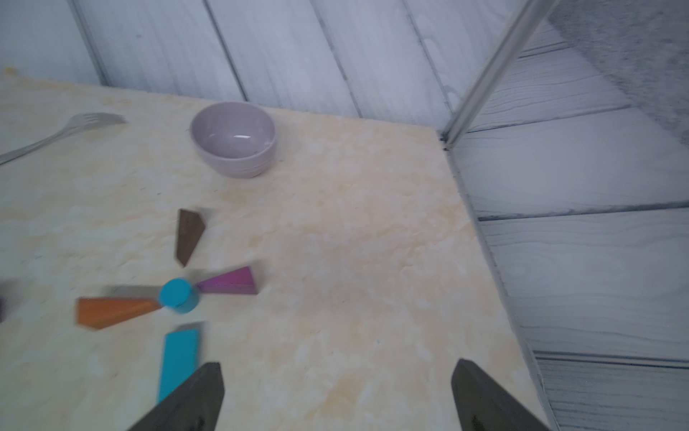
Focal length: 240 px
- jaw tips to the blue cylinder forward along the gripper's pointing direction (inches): 5
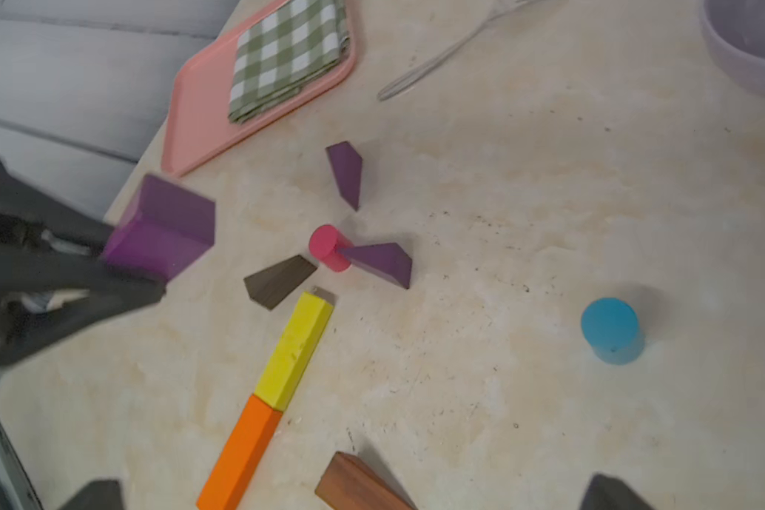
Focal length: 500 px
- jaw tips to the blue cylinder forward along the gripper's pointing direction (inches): 6
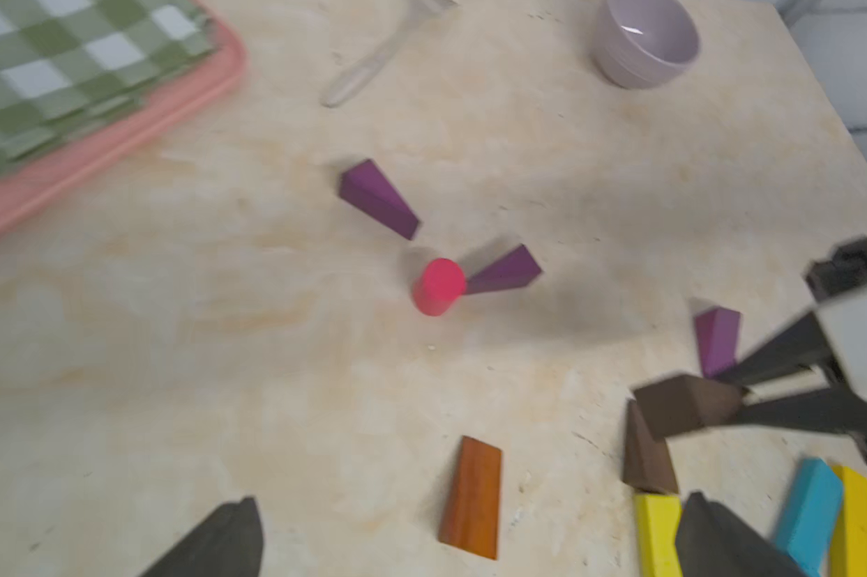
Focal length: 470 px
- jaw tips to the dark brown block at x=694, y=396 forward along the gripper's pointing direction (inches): 4
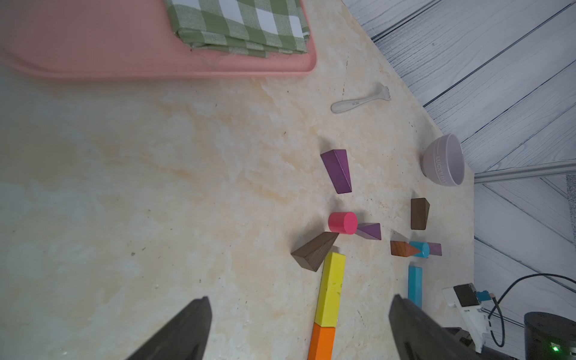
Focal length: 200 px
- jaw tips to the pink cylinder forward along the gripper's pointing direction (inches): 6
